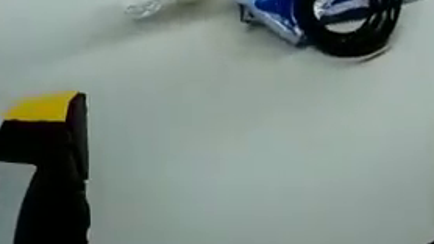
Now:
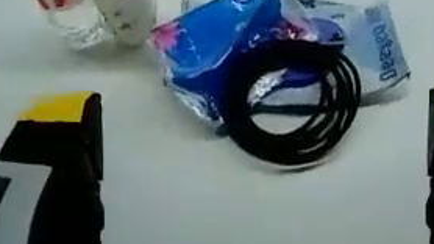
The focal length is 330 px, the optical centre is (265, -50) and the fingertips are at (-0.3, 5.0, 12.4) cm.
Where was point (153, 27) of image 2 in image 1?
out of view
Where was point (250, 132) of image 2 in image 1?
[325, 36]
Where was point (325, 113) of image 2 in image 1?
[376, 13]
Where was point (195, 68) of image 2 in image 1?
out of view
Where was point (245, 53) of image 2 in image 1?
out of view
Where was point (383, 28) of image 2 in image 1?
out of view
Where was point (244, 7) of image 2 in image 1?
out of view
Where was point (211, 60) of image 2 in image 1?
out of view
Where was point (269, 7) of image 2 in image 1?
out of view
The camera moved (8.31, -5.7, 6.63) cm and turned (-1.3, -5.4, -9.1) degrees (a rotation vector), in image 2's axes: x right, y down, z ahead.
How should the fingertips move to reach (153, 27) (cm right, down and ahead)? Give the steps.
Match in image 1: out of view, so can't triangulate
Depth by eye ≈ 31.7 cm
Right of the camera ≈ -11.4 cm
Down from the camera ≈ 7.8 cm
Offset = (right, down, depth) − fingertips = (-11.4, 7.8, 31.7) − (-0.3, 5.0, 12.4) = (-11.1, 2.8, 19.3) cm
Between the fingers? no
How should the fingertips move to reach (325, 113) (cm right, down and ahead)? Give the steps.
Match in image 1: (376, 13)
Lens distortion: too large to triangulate
Depth by eye ≈ 24.1 cm
Right of the camera ≈ 4.9 cm
Down from the camera ≈ 13.2 cm
Offset = (right, down, depth) − fingertips = (4.9, 13.2, 24.1) − (-0.3, 5.0, 12.4) = (5.2, 8.2, 11.7) cm
Between the fingers? no
